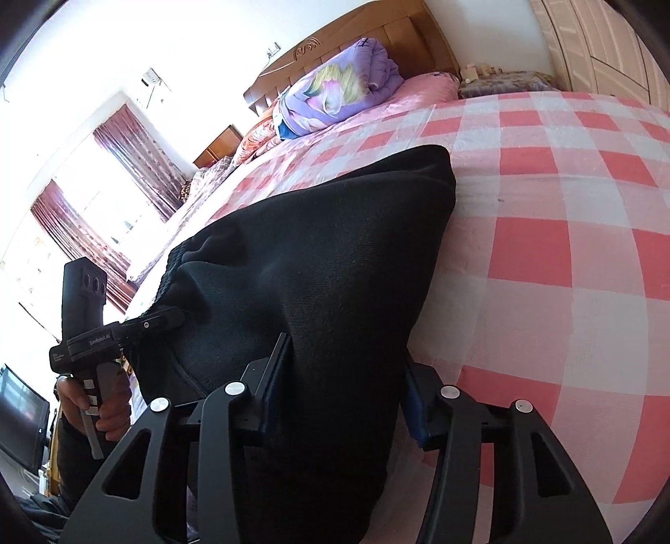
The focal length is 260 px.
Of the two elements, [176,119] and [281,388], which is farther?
[176,119]

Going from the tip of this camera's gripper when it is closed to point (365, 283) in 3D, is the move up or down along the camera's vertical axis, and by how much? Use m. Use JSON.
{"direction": "up", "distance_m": 0.033}

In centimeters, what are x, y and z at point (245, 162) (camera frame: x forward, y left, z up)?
(172.4, 68.9, 86.6)

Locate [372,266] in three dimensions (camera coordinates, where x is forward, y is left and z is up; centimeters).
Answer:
(12.9, -1.8, 0.5)

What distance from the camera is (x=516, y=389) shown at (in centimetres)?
9.4

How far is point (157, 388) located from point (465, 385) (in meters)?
0.244

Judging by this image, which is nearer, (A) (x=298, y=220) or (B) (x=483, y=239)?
(B) (x=483, y=239)

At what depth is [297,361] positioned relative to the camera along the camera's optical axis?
106mm

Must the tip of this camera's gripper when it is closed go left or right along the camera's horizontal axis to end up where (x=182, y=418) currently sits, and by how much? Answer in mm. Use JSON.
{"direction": "left", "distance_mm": 54}

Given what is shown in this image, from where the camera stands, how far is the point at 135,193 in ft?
10.323

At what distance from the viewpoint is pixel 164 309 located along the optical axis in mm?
221

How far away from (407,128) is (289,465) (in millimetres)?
415

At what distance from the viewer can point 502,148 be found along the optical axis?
0.647ft

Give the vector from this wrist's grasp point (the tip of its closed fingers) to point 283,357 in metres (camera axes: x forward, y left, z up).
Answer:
(-0.027, 0.024, 0.003)

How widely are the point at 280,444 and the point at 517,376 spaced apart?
115 mm

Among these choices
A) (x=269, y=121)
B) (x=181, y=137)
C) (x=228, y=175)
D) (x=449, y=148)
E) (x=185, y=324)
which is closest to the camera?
(x=185, y=324)

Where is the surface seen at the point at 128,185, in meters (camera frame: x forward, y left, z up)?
(3.035, 3.461, 1.525)

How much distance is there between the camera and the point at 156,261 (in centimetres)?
213.0

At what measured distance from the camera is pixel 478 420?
0.196 feet

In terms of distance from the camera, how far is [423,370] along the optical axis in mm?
93

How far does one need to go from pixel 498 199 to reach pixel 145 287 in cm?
163.6

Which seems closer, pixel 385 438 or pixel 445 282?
pixel 385 438

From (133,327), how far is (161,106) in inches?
163.60

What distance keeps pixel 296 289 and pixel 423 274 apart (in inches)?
2.81

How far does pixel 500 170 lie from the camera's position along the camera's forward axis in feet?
0.600

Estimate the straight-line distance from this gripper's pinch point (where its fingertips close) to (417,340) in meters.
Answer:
0.049

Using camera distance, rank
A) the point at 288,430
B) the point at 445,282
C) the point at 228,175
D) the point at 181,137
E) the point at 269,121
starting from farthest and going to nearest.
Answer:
the point at 181,137
the point at 228,175
the point at 269,121
the point at 445,282
the point at 288,430
